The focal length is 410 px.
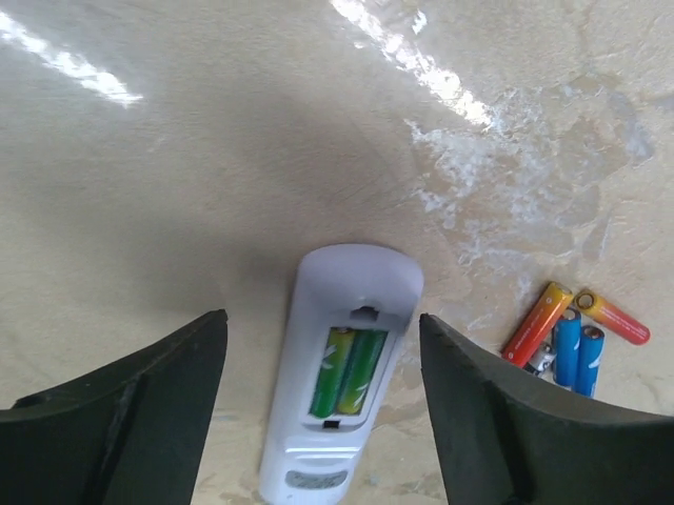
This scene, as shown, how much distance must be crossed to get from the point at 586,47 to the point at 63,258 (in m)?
0.181

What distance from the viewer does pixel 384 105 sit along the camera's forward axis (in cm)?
12.6

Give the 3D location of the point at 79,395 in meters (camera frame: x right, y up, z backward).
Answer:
(-0.050, -0.026, -0.076)

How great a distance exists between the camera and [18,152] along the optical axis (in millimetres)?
117

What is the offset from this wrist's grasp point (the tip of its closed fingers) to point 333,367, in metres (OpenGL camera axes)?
(0.004, -0.016, -0.002)

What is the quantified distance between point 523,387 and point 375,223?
7.9cm

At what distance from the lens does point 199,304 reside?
15.2 centimetres

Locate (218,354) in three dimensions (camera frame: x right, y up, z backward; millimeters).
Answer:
(-42, -33, -139)

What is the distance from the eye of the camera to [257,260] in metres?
0.146

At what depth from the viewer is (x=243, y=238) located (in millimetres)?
141

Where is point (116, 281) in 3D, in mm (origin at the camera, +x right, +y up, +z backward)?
(-79, -9, -142)

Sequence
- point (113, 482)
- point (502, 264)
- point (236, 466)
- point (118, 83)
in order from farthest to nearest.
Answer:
1. point (236, 466)
2. point (502, 264)
3. point (118, 83)
4. point (113, 482)

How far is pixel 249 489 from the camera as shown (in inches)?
8.37

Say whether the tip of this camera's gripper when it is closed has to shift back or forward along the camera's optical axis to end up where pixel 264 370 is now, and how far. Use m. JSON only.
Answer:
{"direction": "forward", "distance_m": 0.024}

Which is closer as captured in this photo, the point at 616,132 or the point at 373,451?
the point at 616,132

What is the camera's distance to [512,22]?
12.0 cm

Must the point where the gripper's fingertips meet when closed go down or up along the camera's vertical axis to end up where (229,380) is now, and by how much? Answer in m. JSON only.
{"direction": "down", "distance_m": 0.028}

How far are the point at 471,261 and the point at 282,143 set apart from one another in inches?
3.35

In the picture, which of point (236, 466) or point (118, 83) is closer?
point (118, 83)

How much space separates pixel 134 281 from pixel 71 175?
0.132ft

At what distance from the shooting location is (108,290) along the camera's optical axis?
0.143 m

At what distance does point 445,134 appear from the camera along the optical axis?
134mm

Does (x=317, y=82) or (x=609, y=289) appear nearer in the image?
(x=317, y=82)

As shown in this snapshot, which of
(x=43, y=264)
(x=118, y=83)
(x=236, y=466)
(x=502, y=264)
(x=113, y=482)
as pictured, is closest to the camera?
(x=113, y=482)

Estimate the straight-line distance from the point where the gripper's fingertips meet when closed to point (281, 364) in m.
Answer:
0.029

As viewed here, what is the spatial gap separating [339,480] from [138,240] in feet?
0.441

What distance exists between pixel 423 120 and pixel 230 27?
2.47 inches
